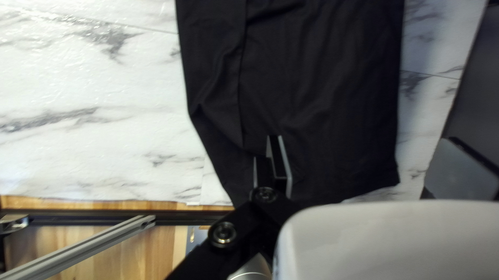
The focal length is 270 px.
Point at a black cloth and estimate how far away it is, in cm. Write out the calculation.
Pixel: (291, 60)
Edge pixels: (187, 103), (397, 103)
Apparent span = 397 - 187 = 210 px
True span ≈ 37.6 cm
Distance from the camera = focal length · true span / apparent span = 270 · 37.6 / 210 = 48.3 cm
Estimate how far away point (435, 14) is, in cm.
47.1
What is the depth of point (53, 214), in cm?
43.8
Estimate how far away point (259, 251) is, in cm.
10.7
